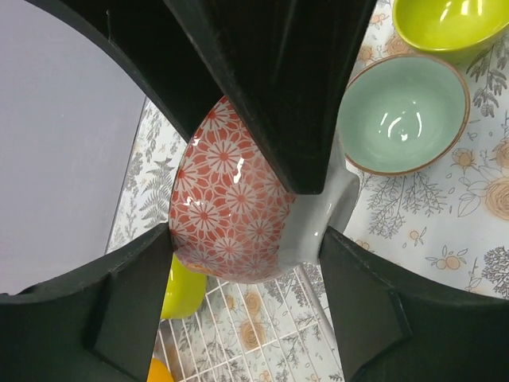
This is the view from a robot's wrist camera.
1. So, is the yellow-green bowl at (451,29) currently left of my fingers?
no
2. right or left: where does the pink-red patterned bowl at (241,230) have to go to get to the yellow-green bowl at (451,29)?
right
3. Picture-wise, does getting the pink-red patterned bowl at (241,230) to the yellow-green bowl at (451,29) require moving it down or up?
up
